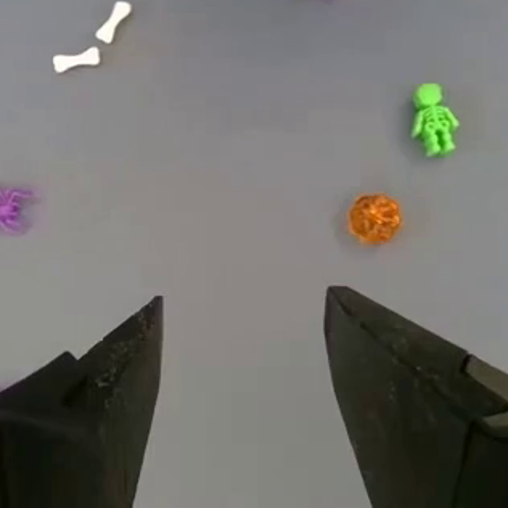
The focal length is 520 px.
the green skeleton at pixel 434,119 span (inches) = 1.4
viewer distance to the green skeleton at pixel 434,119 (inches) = 9.6
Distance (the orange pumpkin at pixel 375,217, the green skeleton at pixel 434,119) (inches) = 2.2
